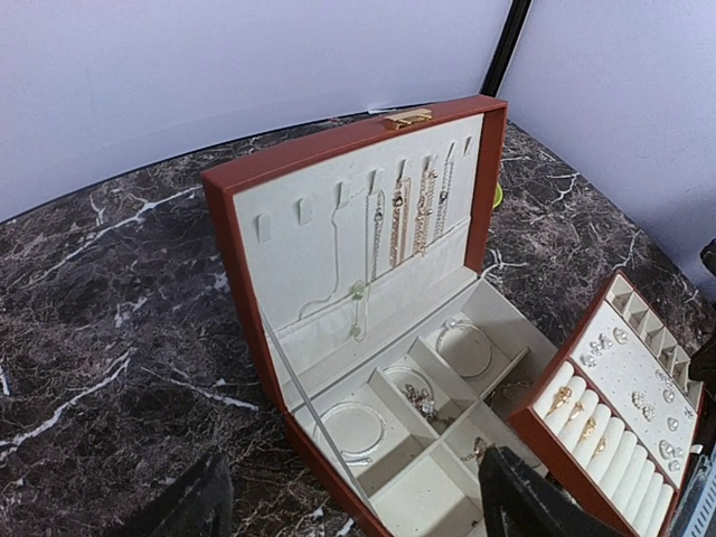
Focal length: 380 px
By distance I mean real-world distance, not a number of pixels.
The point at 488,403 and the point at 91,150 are 583 mm apart.
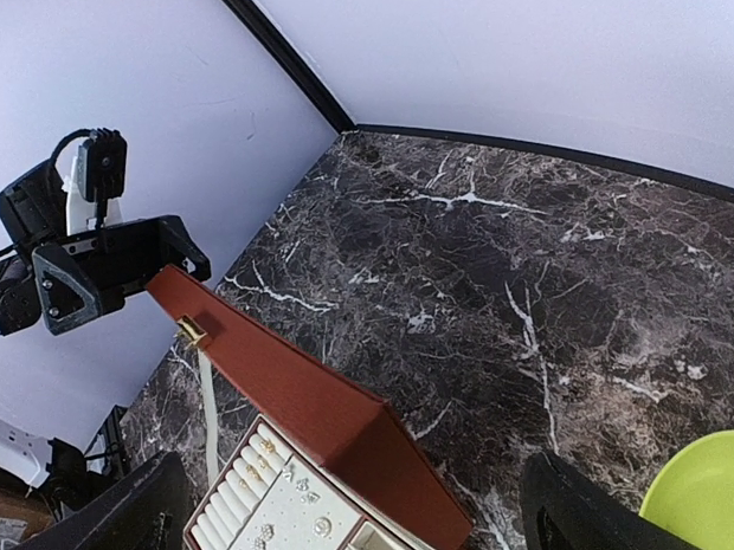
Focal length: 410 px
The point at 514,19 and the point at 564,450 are 386 mm apart.
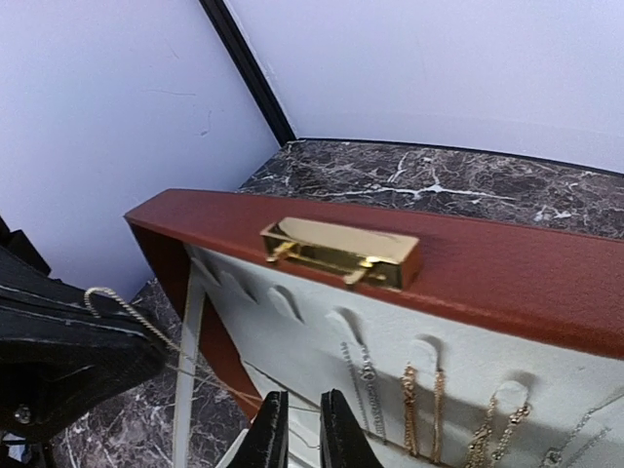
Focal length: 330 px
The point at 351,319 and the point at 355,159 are 449 mm apart.
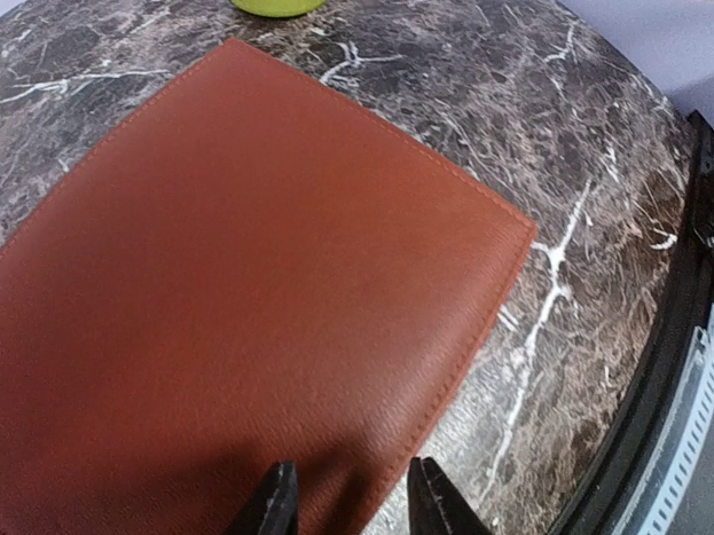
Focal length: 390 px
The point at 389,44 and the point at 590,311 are 274 mm apart.
